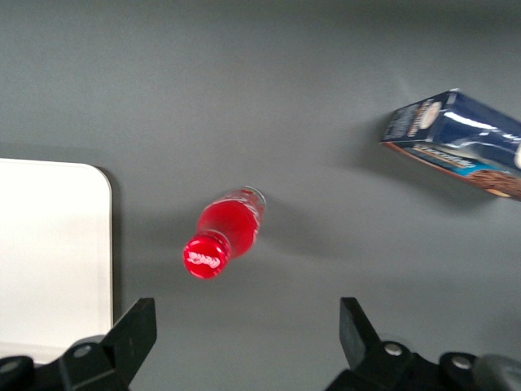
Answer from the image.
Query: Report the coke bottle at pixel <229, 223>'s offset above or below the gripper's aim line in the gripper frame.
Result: 22mm up
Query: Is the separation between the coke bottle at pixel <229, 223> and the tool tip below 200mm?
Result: yes
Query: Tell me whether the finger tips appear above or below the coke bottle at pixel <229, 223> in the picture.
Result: below
